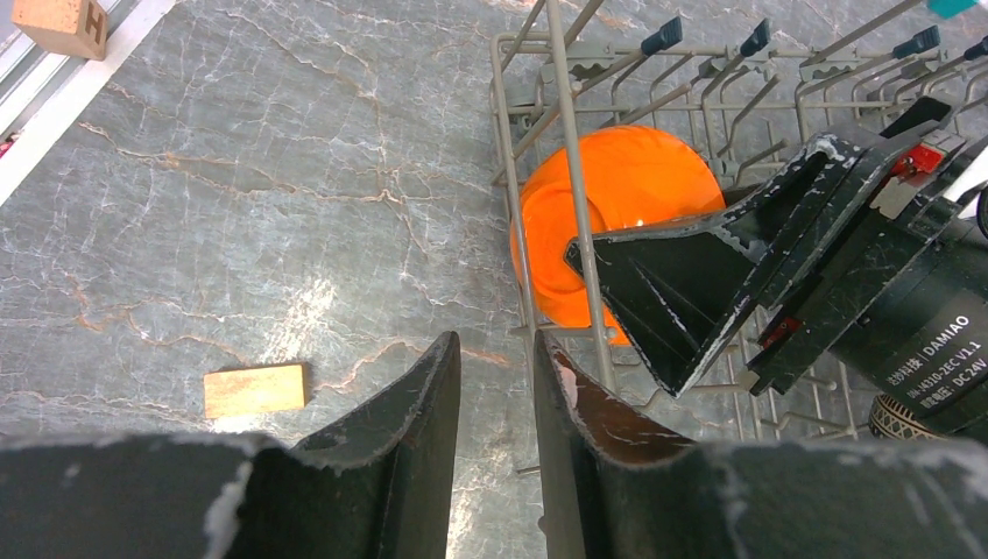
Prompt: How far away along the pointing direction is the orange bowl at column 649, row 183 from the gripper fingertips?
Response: 0.093 m

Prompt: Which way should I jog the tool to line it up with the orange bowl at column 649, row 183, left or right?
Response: Right

